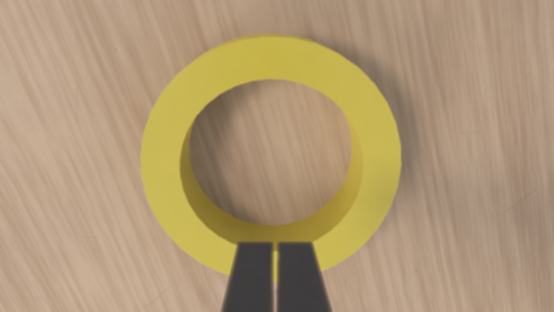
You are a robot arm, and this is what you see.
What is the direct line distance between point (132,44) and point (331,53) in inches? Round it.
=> 3
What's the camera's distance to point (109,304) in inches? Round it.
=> 9
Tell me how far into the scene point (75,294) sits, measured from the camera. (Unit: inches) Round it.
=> 9
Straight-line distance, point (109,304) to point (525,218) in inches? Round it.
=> 9
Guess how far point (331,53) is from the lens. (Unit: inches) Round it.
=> 6
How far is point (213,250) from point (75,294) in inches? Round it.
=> 3
